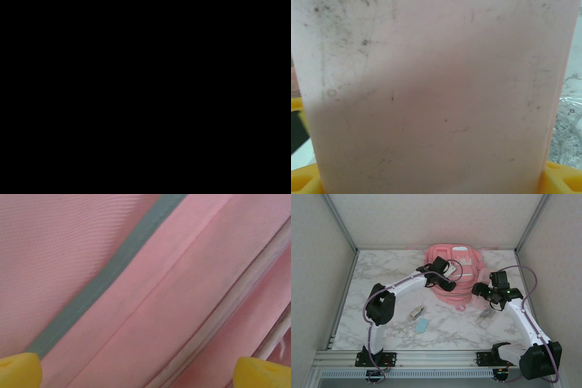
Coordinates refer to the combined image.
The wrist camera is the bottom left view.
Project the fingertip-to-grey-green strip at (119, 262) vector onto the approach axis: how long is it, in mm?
Depth-wise, along the approach, the grey-green strip at (119, 262) lies in front of the fingers by 36 millimetres.
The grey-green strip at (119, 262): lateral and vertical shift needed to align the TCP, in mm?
You point straight at the grey-green strip at (119, 262) after moving 10 millimetres left and 42 millimetres up.
